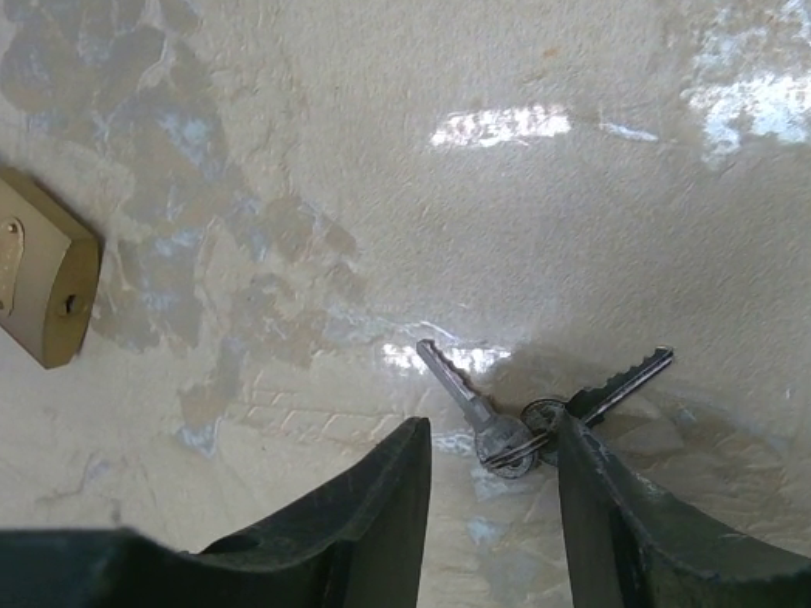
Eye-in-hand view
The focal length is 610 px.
Q: Pick true or false: the key at (502,433) is to the right of the brass padlock at (44,256).
A) true
B) false
A: A
Q: If the gripper moves right in the camera's view, relative to the brass padlock at (44,256) is it heading toward it or away from it?
A) toward it
B) away from it
A: B
Q: Were the photo printed and hung upside down on a wall, which of the key at (502,433) or the brass padlock at (44,256) would be seen nearer the ceiling?
A) the key
B) the brass padlock
A: A
